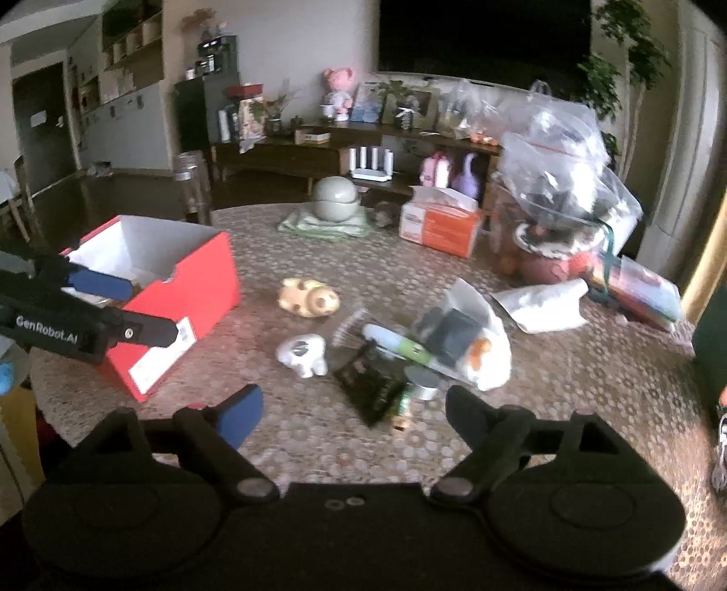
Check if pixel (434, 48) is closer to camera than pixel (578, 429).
No

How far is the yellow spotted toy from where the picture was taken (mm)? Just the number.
406

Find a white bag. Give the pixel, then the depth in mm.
(473, 337), 325 millimeters

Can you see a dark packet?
Yes

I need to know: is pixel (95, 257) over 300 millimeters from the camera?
Yes

